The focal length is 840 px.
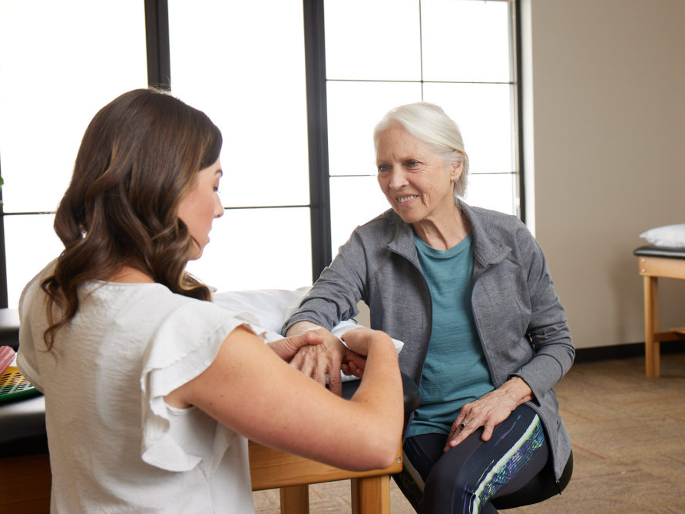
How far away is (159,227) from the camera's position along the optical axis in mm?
870

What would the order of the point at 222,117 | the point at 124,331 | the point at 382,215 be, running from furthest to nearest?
the point at 222,117, the point at 382,215, the point at 124,331

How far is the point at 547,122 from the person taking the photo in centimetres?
438

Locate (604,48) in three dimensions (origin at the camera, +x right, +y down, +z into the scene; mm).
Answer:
(1412, -1121, 4456)

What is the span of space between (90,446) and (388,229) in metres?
0.96

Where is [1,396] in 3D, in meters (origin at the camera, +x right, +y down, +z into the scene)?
(-0.52, 0.21, 1.31)

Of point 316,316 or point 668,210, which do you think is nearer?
point 316,316

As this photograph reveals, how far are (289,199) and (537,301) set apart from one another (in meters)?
2.65

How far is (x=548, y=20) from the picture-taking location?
4.36m

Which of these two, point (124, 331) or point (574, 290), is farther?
point (574, 290)

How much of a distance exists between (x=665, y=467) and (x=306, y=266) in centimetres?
207

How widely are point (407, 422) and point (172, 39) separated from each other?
9.63ft

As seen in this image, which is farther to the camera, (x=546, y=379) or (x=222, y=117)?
(x=222, y=117)

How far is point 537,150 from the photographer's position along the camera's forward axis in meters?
4.37

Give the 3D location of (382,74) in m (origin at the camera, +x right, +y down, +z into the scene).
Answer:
(0.20, -0.93, 4.28)

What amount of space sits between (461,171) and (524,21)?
2926 millimetres

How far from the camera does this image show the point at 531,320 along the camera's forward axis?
164 cm

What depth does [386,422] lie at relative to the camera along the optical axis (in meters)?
0.88

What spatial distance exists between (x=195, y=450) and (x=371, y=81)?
3.60 metres

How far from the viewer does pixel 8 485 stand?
1.19 metres

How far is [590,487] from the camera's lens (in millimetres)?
2584

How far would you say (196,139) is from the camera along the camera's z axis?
0.89 m

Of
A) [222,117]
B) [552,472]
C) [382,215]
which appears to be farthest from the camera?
[222,117]
